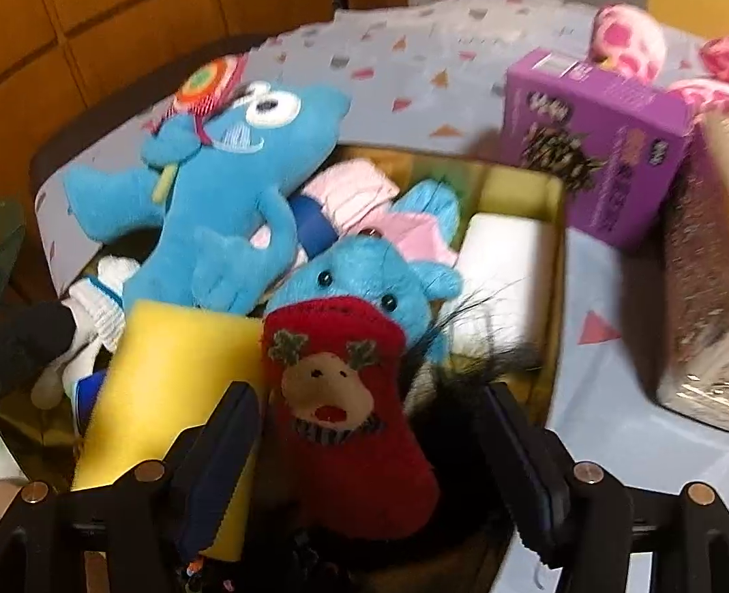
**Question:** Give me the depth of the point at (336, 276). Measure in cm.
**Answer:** 18.4

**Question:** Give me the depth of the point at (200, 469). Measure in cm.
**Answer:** 7.7

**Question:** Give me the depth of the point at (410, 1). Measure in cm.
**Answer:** 123.9

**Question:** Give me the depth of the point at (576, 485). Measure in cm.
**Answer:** 7.0

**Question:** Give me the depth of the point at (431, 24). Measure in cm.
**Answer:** 53.9

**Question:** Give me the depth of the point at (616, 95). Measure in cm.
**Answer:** 18.9

